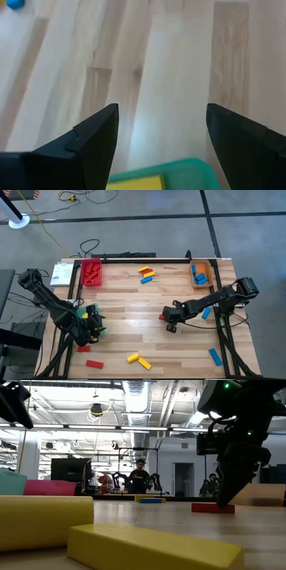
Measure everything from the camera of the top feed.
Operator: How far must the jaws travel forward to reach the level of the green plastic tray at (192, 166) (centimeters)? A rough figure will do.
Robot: 8 cm.
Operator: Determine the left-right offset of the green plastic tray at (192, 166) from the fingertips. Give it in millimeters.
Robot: 44 mm right.
